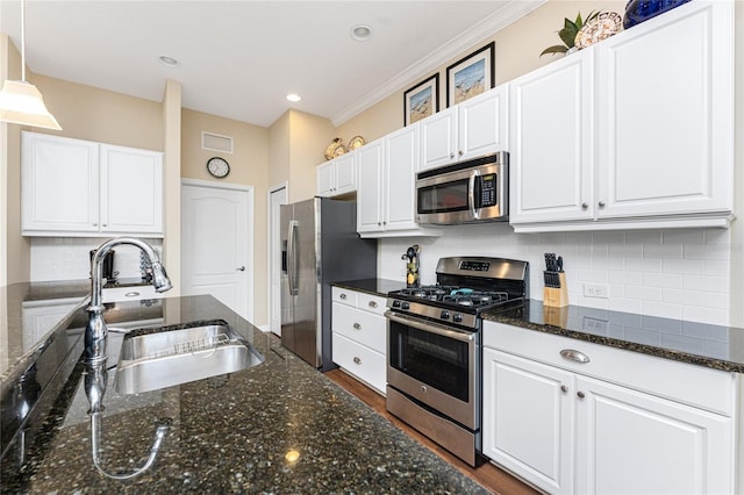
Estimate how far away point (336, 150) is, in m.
3.971
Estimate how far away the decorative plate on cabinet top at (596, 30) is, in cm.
171.0
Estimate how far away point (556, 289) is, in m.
1.960
